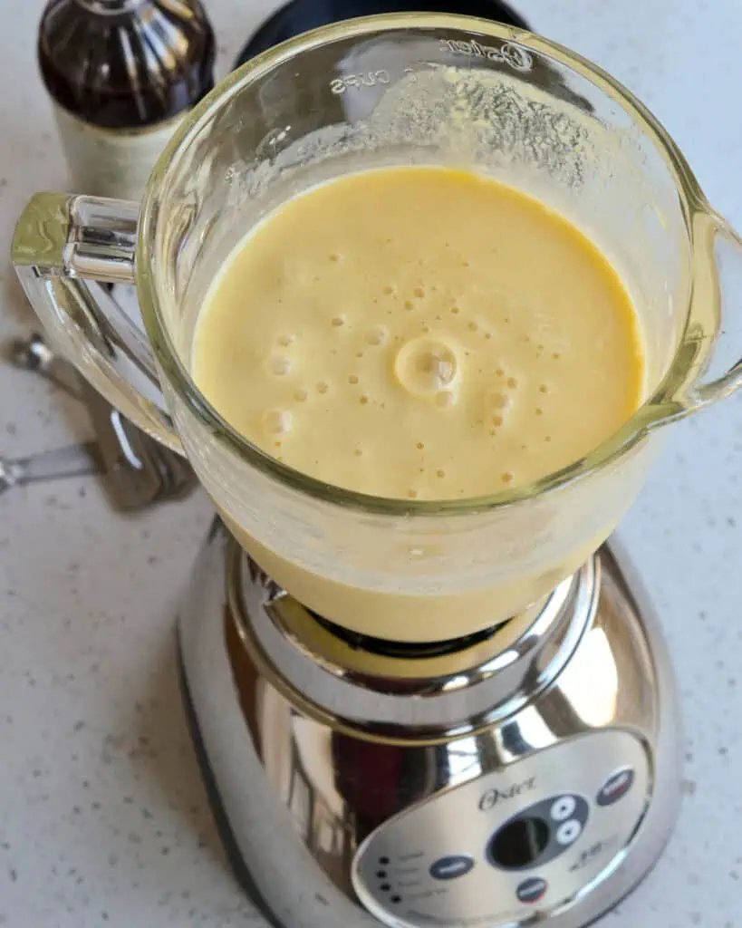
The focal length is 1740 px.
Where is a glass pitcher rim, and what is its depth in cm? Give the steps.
Position in the image: (298, 477)
Endpoints: (140, 217), (688, 319)
Size in pixels = sqrt((688 - 140)^2 + (319 - 217)^2) = 557 px
True size: about 13.4 cm
Depth = focal length * true size / size in pixels = 1740 * 13.4 / 557 = 41.9 cm
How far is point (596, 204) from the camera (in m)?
0.489
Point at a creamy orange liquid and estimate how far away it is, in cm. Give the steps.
Position in the image: (419, 338)
Endpoints: (199, 323), (640, 349)
Size in pixels = sqrt((640 - 199)^2 + (349 - 323)^2) = 442 px
True size: about 11.8 cm
Depth = focal length * true size / size in pixels = 1740 * 11.8 / 442 = 46.5 cm
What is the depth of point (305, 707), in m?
0.498
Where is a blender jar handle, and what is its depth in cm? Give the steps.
Position in the image: (85, 306)
Endpoints: (46, 193), (180, 453)
Size in pixels = sqrt((180 - 46)^2 + (453 - 193)^2) = 292 px
True size: about 7.9 cm
Depth = focal length * true size / size in pixels = 1740 * 7.9 / 292 = 47.1 cm
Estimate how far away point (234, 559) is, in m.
0.535
